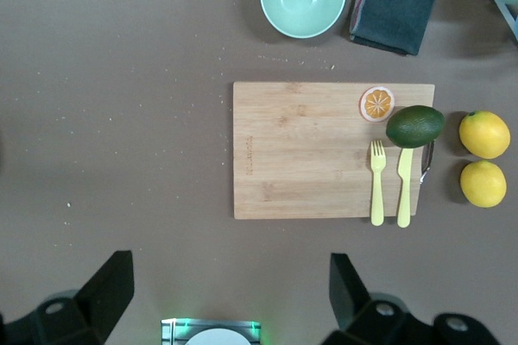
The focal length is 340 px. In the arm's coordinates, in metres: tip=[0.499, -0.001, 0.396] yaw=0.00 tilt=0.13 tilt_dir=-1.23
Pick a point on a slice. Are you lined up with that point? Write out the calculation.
Slice: at (378, 99)
Where the gripper would land: (236, 119)
Error right in the picture ≈ 0.228 m
Error up in the picture ≈ 0.031 m
Picture right, in the arm's axes = (cos(yaw), sin(yaw)) = (cos(0.00), sin(0.00)) = (1.000, 0.000)
Picture up, in the arm's axes = (-sin(yaw), cos(yaw)) = (0.000, 1.000)
Move = error right × picture right + error up × picture up = 0.228 × (1.000, 0.000) + 0.031 × (0.000, 1.000) = (0.228, 0.031) m
Goal = tip + move = (0.499, -0.001) + (0.228, 0.031) = (0.727, 0.030) m
Length of the move = √(0.228² + 0.031²) = 0.230 m
Lined up (within 0.02 m)? 0.230 ≥ 0.02, so no
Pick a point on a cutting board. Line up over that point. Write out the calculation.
Cutting board: at (303, 135)
Where the gripper would land: (236, 119)
Error right in the picture ≈ 0.109 m
Error up in the picture ≈ -0.028 m
Picture right, in the arm's axes = (cos(yaw), sin(yaw)) = (cos(0.00), sin(0.00)) = (1.000, 0.000)
Picture up, in the arm's axes = (-sin(yaw), cos(yaw)) = (0.000, 1.000)
Move = error right × picture right + error up × picture up = 0.109 × (1.000, 0.000) + (-0.028) × (0.000, 1.000) = (0.109, -0.028) m
Goal = tip + move = (0.499, -0.001) + (0.109, -0.028) = (0.608, -0.029) m
Length of the move = √(0.109² + (-0.028)²) = 0.113 m
Already lined up (within 0.02 m)? 0.113 ≥ 0.02, so no
